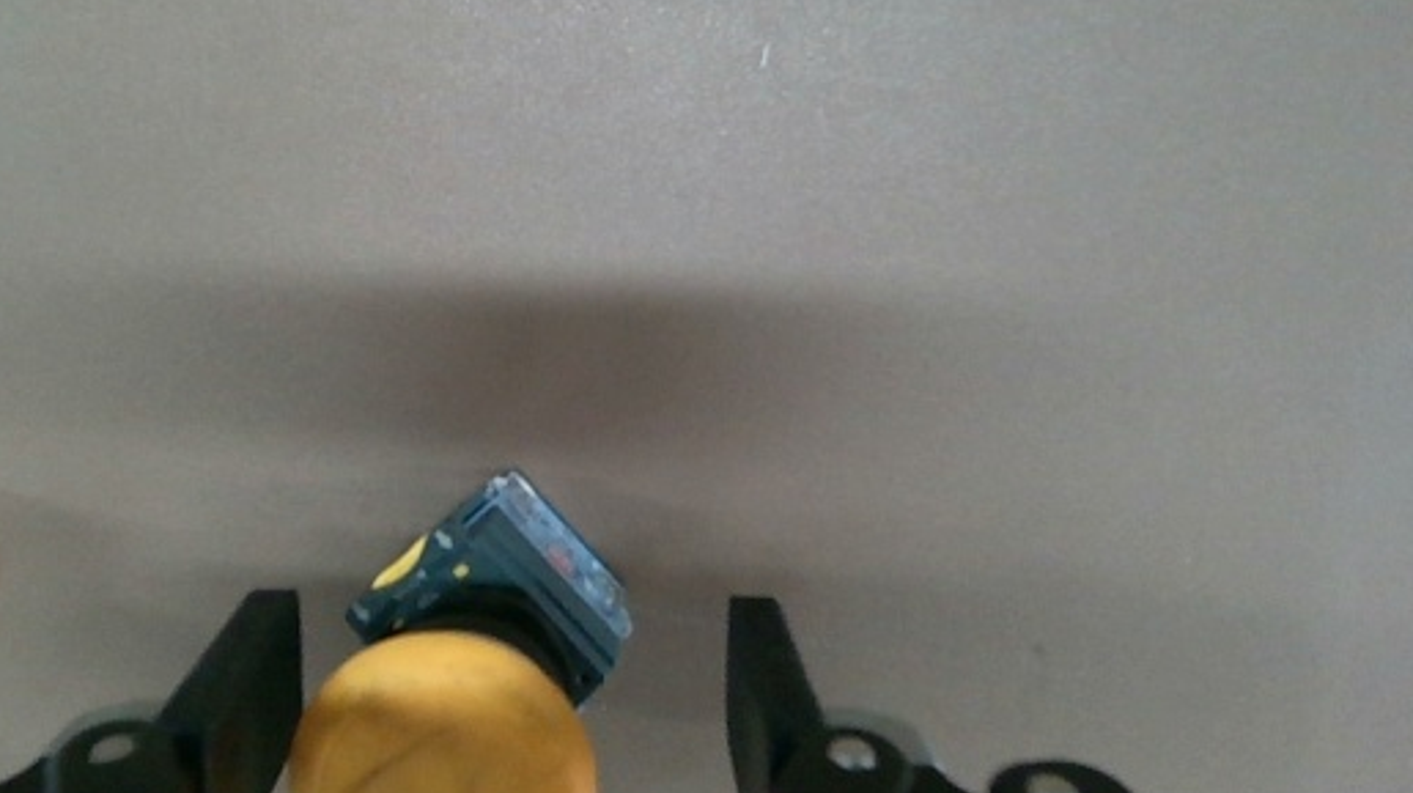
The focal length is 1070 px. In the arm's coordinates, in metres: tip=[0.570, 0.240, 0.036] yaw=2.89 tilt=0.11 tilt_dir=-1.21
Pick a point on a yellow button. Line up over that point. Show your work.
Yellow button: at (440, 753)
Spot straight below the gripper: (521, 648)
Offset right in the picture: about -0.005 m
Offset up in the picture: about 0.001 m
Picture right, in the arm's axes = (cos(yaw), sin(yaw)) = (cos(2.89), sin(2.89)) = (-0.969, 0.249)
Picture up, in the arm's axes = (-sin(yaw), cos(yaw)) = (-0.249, -0.969)
Move = offset right * picture right + offset up * picture up = -0.005 * (-0.969, 0.249) + 0.001 * (-0.249, -0.969) = (0.005, -0.002) m
Goal = tip + move = (0.570, 0.240) + (0.005, -0.002) = (0.575, 0.238) m
Distance to move = sqrt(0.005^2 + (-0.002)^2) = 0.005 m
Lined up before moving (within 0.02 m)? 0.005 < 0.02, so yes
